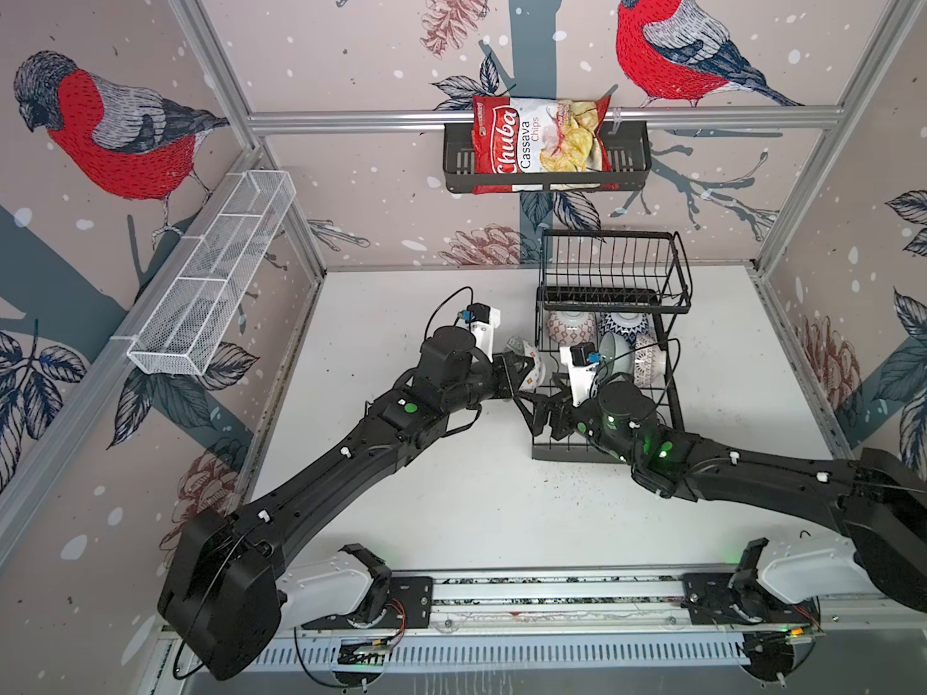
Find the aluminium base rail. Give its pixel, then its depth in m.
(531, 604), 0.759 m
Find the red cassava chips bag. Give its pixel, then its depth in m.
(510, 135), 0.883 m
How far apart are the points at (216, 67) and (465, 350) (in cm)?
72.6
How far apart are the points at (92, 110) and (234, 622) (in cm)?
67.7
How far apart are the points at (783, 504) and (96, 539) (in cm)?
86.7
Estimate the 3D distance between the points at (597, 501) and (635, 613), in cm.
17.7
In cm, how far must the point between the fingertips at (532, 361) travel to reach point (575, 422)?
12.9
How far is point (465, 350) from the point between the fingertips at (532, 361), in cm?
20.6
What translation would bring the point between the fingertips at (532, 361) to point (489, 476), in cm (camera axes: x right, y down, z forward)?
-7.8, 23.1, 11.0
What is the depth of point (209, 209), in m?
0.832
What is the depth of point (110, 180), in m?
0.660
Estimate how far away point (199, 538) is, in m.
0.411
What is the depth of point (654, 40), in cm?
86.8
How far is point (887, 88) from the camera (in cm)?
87.5
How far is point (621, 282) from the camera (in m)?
1.148
